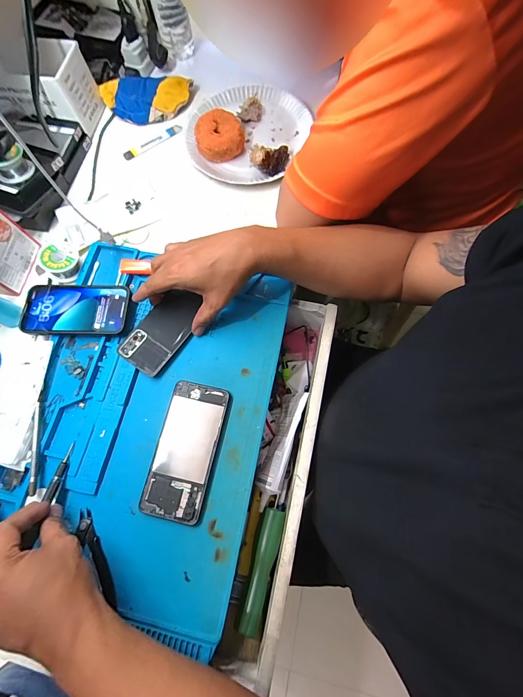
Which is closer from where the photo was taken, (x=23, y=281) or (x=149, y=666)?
(x=149, y=666)

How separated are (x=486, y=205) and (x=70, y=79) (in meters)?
0.697

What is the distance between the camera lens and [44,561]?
0.932 feet

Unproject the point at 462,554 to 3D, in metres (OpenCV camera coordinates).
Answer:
(0.130, 0.133, 0.200)

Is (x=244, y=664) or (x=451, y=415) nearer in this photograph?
(x=451, y=415)

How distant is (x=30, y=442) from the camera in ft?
1.306

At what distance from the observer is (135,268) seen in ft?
1.511

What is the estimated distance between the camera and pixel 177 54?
2.043ft

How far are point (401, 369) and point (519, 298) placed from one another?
0.108m

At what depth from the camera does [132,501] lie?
377 millimetres

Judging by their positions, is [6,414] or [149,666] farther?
[6,414]

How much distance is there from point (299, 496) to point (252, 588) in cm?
13.2

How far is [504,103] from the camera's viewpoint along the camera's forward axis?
308 mm

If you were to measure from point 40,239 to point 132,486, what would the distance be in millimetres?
429

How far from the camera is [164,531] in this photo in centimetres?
36.5

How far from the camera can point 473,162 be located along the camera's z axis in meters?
0.389

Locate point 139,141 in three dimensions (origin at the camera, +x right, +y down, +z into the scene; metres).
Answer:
(-0.222, -0.378, 0.563)

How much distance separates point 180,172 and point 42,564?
0.555m

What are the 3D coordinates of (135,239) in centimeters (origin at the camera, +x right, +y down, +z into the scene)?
(-20.3, -17.6, 50.0)

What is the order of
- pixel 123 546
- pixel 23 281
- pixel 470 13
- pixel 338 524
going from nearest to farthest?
1. pixel 470 13
2. pixel 338 524
3. pixel 123 546
4. pixel 23 281

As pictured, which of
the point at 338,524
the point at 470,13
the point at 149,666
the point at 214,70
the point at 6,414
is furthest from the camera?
the point at 214,70

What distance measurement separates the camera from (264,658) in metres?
0.348

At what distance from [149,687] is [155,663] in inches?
0.62
